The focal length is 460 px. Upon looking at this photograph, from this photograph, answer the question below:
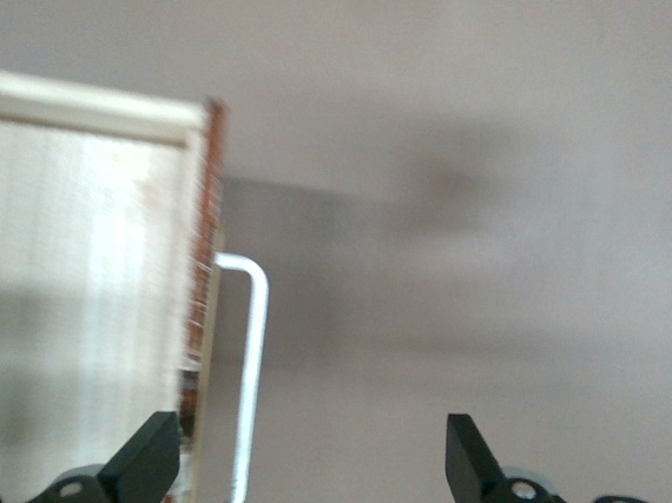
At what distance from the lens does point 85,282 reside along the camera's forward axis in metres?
0.283

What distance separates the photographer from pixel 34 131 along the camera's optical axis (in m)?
0.279

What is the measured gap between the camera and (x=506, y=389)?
0.453 m

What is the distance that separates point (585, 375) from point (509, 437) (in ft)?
0.340

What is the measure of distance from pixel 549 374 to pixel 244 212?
0.345m

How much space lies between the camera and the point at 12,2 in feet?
1.265

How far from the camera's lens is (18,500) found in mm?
276

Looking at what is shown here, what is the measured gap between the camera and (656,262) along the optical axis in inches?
18.89

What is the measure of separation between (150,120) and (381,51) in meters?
0.256

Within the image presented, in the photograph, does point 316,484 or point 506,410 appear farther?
point 506,410

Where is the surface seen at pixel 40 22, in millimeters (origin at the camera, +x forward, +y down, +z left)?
(389, -192, 248)

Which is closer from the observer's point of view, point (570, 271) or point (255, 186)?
point (255, 186)

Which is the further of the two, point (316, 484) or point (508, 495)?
point (316, 484)

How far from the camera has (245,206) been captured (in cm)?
41.5

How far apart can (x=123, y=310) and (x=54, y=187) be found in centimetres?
8.5

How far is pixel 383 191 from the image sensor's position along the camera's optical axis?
434 millimetres

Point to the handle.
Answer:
(243,390)

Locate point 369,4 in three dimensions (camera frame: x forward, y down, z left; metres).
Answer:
(0.432, -0.232, -0.032)
